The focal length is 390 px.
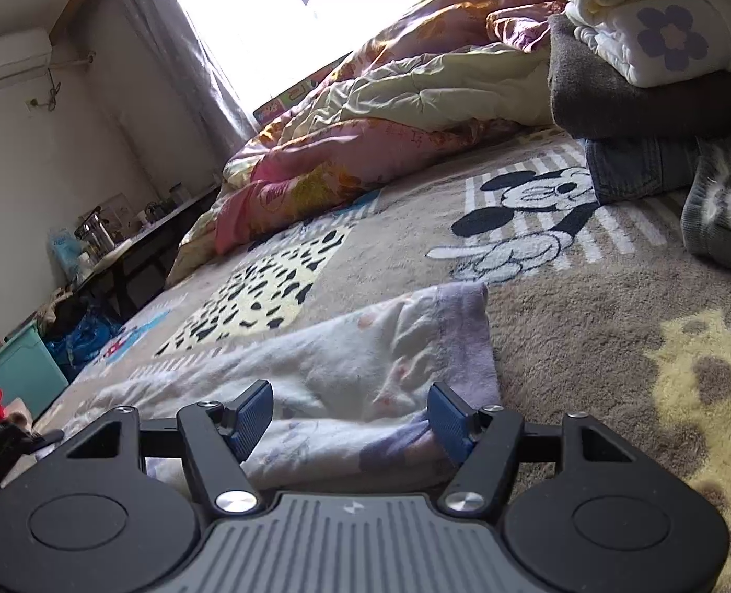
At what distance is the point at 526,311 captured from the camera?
218mm

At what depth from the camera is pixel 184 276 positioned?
3.537ft

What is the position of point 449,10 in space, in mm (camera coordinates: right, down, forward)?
(190, -626, 667)

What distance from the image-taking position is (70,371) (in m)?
1.17

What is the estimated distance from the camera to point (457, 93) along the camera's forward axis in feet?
1.84

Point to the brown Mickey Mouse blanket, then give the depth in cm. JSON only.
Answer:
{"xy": [591, 342], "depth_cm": 17.0}

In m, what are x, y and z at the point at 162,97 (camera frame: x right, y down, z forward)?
(-1.138, -1.132, 1.777)

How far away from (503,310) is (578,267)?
0.06 meters

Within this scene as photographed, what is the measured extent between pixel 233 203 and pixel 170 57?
1331 mm

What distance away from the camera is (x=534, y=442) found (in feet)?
0.27

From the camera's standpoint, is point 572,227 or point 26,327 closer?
point 572,227

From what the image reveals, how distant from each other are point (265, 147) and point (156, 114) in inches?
47.47

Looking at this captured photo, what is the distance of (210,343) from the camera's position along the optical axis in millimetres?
435

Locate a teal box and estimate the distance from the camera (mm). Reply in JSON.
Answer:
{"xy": [22, 368], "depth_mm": 996}

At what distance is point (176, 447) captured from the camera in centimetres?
8.4

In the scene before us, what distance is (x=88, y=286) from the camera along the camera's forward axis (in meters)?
1.38

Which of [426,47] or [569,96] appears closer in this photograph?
[569,96]

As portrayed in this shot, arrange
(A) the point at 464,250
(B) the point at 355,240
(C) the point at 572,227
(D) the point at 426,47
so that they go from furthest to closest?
(D) the point at 426,47 > (B) the point at 355,240 > (A) the point at 464,250 > (C) the point at 572,227

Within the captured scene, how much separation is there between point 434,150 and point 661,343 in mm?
552
